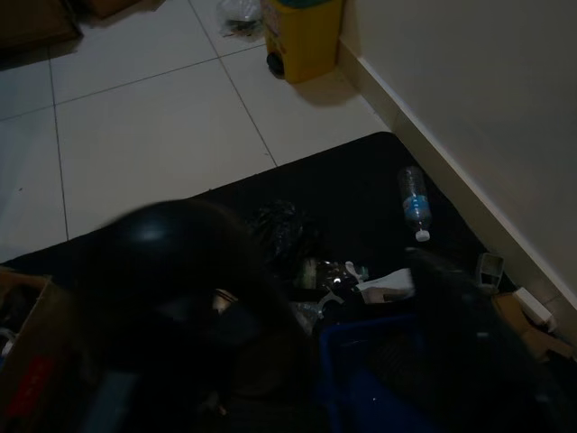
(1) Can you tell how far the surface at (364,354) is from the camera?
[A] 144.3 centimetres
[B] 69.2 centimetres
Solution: B
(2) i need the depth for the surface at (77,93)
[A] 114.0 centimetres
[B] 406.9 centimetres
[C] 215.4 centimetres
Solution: A
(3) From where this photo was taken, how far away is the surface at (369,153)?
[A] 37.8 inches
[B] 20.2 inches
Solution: A
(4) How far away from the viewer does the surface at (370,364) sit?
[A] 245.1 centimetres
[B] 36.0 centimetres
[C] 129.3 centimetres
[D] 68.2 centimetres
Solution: D
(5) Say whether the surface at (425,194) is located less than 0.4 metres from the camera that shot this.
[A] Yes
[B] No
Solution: B
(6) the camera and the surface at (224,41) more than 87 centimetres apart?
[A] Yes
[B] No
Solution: A
